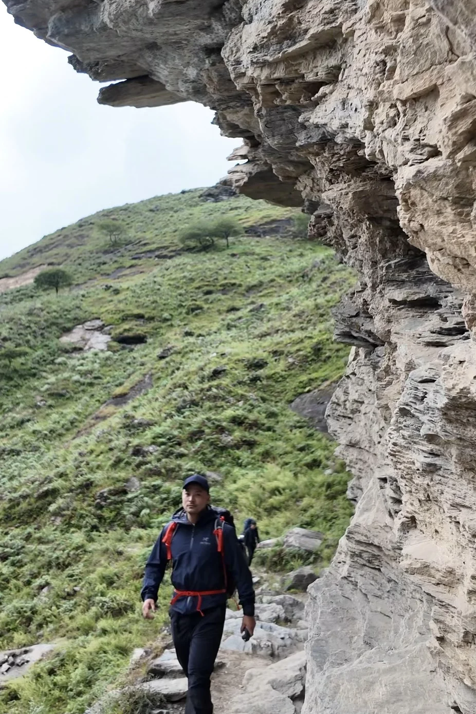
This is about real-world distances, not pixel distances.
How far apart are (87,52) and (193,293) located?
32.0 metres

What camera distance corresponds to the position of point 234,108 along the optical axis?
13.5m

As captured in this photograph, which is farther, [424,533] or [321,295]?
[321,295]

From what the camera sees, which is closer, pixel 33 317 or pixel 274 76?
pixel 274 76

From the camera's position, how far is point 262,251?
186 ft

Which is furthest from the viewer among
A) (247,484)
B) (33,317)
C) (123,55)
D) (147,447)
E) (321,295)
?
(33,317)

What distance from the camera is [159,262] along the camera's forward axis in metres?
61.4

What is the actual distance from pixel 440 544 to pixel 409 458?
0.84 meters

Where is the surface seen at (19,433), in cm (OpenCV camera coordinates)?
(-1050, 368, 2808)

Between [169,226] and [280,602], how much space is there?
70854 mm

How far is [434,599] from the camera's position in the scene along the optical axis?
525cm

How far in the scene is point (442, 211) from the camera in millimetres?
4190

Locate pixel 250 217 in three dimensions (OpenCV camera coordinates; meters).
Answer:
(1.52, -17.32, 71.88)

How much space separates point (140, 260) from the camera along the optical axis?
64682mm

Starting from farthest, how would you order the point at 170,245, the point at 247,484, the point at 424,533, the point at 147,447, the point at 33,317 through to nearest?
1. the point at 170,245
2. the point at 33,317
3. the point at 147,447
4. the point at 247,484
5. the point at 424,533

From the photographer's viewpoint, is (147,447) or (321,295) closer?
(147,447)

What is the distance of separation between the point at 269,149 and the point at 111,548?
11085 mm

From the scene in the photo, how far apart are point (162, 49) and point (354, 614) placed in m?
11.9

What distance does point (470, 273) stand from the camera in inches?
168

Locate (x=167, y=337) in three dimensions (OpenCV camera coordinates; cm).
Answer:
(-457, -129, 3799)

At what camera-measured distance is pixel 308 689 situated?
6.91m

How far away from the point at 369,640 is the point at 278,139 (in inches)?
347

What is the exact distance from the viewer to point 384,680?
20.7 feet
